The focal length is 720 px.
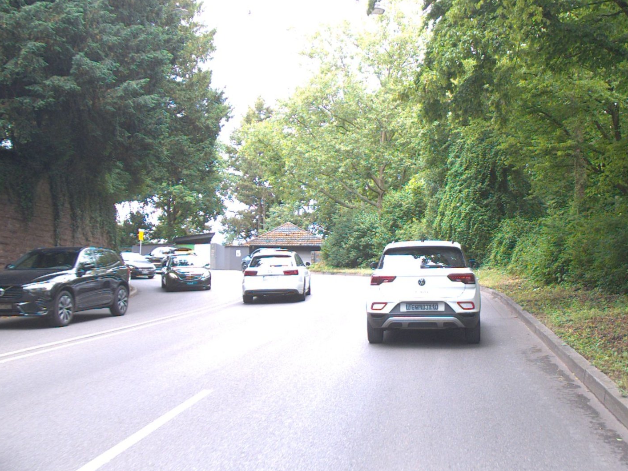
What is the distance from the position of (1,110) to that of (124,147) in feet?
17.6

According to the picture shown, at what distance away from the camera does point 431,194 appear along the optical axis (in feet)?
110

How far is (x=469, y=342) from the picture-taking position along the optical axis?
10700mm

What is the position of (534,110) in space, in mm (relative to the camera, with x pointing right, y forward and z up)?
(6982, 22498, 3785)

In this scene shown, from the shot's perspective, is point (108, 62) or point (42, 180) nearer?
point (108, 62)

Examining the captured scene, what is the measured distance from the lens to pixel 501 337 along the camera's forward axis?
11493 millimetres

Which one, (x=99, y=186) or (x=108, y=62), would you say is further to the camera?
(x=99, y=186)

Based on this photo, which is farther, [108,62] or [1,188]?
[1,188]

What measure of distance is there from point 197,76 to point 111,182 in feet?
16.3

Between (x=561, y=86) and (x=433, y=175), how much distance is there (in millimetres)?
14370

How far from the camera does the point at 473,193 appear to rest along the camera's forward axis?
29.6m

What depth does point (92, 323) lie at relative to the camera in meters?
15.8

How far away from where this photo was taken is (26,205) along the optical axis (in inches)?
807

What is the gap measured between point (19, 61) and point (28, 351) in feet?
25.8

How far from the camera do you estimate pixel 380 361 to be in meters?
9.36

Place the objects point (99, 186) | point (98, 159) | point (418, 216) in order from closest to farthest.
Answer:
point (98, 159) → point (99, 186) → point (418, 216)

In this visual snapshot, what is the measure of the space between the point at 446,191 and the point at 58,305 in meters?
20.6

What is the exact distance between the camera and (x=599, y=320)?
11658 mm

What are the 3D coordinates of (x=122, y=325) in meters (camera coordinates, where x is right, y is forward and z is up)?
(-3.98, 15.07, -1.78)

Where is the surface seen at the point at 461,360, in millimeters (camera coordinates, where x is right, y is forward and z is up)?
(1952, 9433, -1576)

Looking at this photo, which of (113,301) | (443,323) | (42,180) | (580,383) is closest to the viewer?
(580,383)

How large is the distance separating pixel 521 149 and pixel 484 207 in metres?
4.27

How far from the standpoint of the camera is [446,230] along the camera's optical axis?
3091 centimetres
